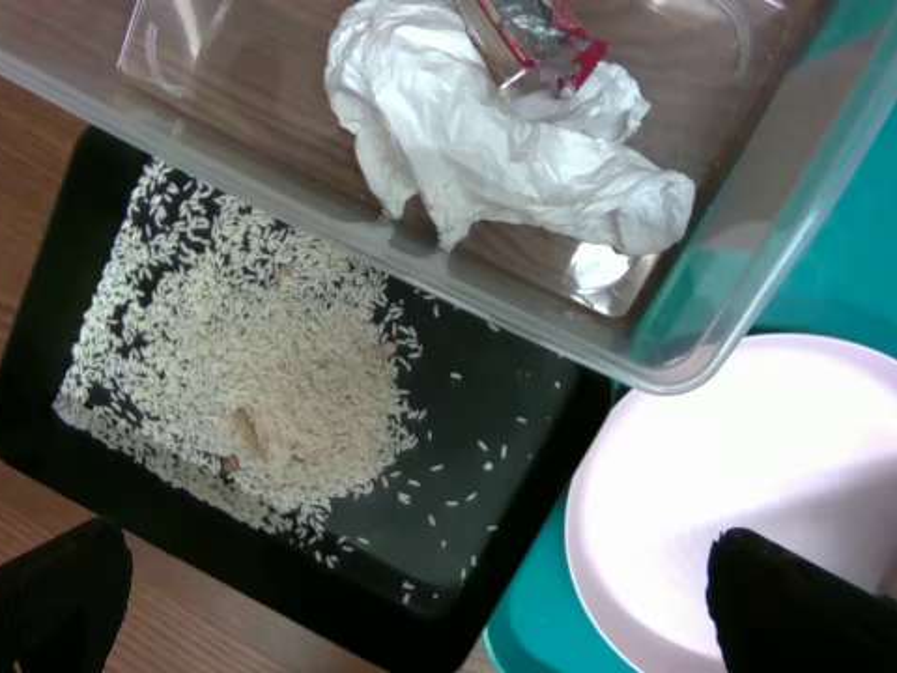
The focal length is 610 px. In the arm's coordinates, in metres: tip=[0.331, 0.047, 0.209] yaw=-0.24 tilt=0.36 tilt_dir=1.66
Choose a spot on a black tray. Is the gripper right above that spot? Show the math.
Black tray: pixel (413, 636)
Where the gripper would land: (473, 355)
Gap right in the picture ≈ -0.029 m
Gap up in the picture ≈ -0.150 m
Picture right, in the arm's axes = (cos(yaw), sin(yaw)) = (cos(-0.24), sin(-0.24)) = (0.971, -0.238)
Picture up, in the arm's axes = (-sin(yaw), cos(yaw)) = (0.238, 0.971)
Move = gap right * picture right + gap up * picture up = -0.029 * (0.971, -0.238) + (-0.150) * (0.238, 0.971) = (-0.064, -0.139) m
Target = tip + move = (0.331, 0.047) + (-0.064, -0.139) = (0.267, -0.092) m
Distance to move = sqrt((-0.064)^2 + (-0.139)^2) = 0.153 m
Lined up (within 0.02 m)? 0.153 >= 0.02, so no
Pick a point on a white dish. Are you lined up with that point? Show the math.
White dish: pixel (821, 451)
Where the gripper would land: (473, 355)
Gap right in the picture ≈ 0.167 m
Gap up in the picture ≈ -0.043 m
Picture right, in the arm's axes = (cos(yaw), sin(yaw)) = (cos(-0.24), sin(-0.24)) = (0.971, -0.238)
Picture up, in the arm's axes = (-sin(yaw), cos(yaw)) = (0.238, 0.971)
Move = gap right * picture right + gap up * picture up = 0.167 * (0.971, -0.238) + (-0.043) * (0.238, 0.971) = (0.152, -0.081) m
Target = tip + move = (0.331, 0.047) + (0.152, -0.081) = (0.483, -0.034) m
Distance to move = sqrt(0.152^2 + (-0.081)^2) = 0.172 m
Lined up (within 0.02 m)? 0.172 >= 0.02, so no
